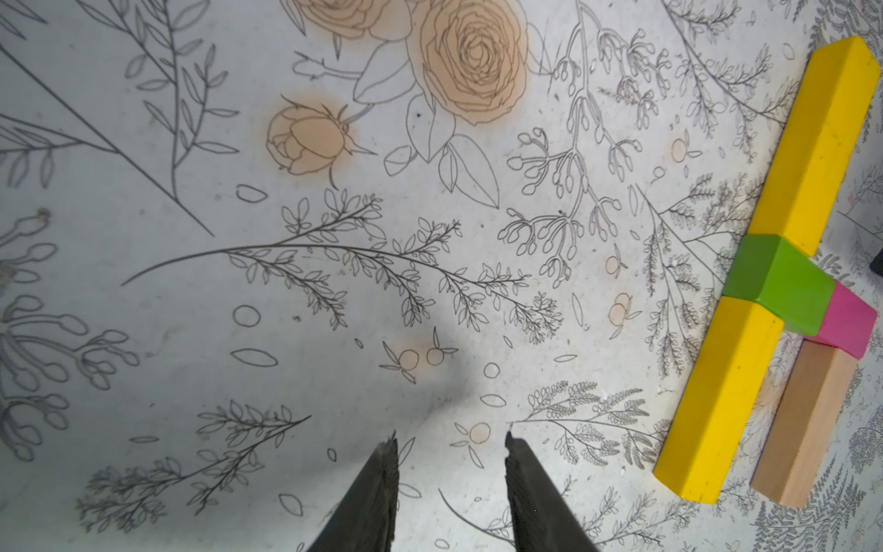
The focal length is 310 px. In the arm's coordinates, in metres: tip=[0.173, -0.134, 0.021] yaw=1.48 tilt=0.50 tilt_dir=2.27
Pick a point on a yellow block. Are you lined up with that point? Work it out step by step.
Yellow block: pixel (746, 328)
Spot straight below the gripper: (431, 428)
Error right in the picture ≈ 0.146 m
Error up in the picture ≈ 0.022 m
Picture right, in the arm's axes = (cos(yaw), sin(yaw)) = (cos(1.48), sin(1.48)) = (0.091, 0.996)
Picture up, in the arm's axes = (-sin(yaw), cos(yaw)) = (-0.996, 0.091)
Move = error right × picture right + error up × picture up = 0.146 × (0.091, 0.996) + 0.022 × (-0.996, 0.091) = (-0.009, 0.147) m
Target = tip + move = (0.173, -0.134) + (-0.009, 0.147) = (0.164, 0.013) m
Length of the move = √((-0.009)² + 0.147²) = 0.147 m
Lined up (within 0.02 m)? 0.147 ≥ 0.02, so no
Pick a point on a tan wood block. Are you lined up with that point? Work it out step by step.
Tan wood block: pixel (792, 480)
Spot straight below the gripper: (431, 428)
Error right in the picture ≈ 0.212 m
Error up in the picture ≈ -0.068 m
Picture right, in the arm's axes = (cos(yaw), sin(yaw)) = (cos(1.48), sin(1.48)) = (0.091, 0.996)
Picture up, in the arm's axes = (-sin(yaw), cos(yaw)) = (-0.996, 0.091)
Move = error right × picture right + error up × picture up = 0.212 × (0.091, 0.996) + (-0.068) × (-0.996, 0.091) = (0.087, 0.205) m
Target = tip + move = (0.173, -0.134) + (0.087, 0.205) = (0.260, 0.071) m
Length of the move = √(0.087² + 0.205²) = 0.223 m
Lined up (within 0.02 m)? 0.223 ≥ 0.02, so no
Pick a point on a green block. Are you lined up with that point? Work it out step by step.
Green block: pixel (774, 277)
Spot straight below the gripper: (431, 428)
Error right in the picture ≈ 0.159 m
Error up in the picture ≈ 0.044 m
Picture right, in the arm's axes = (cos(yaw), sin(yaw)) = (cos(1.48), sin(1.48)) = (0.091, 0.996)
Picture up, in the arm's axes = (-sin(yaw), cos(yaw)) = (-0.996, 0.091)
Move = error right × picture right + error up × picture up = 0.159 × (0.091, 0.996) + 0.044 × (-0.996, 0.091) = (-0.029, 0.162) m
Target = tip + move = (0.173, -0.134) + (-0.029, 0.162) = (0.144, 0.028) m
Length of the move = √((-0.029)² + 0.162²) = 0.165 m
Lined up (within 0.02 m)? 0.165 ≥ 0.02, so no
